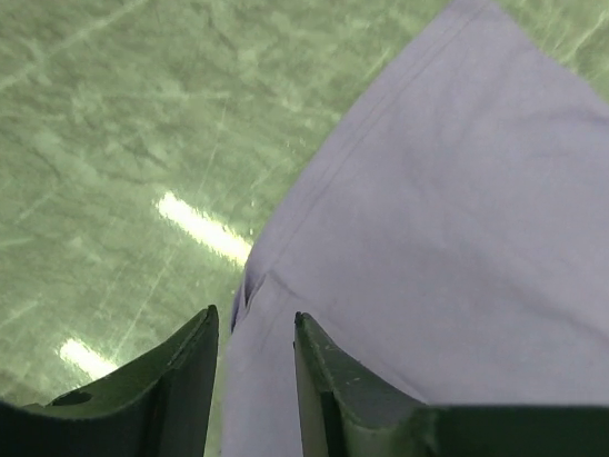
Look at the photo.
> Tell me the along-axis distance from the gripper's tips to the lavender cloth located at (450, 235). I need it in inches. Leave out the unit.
4.7
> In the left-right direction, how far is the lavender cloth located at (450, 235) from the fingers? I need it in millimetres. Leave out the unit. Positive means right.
121
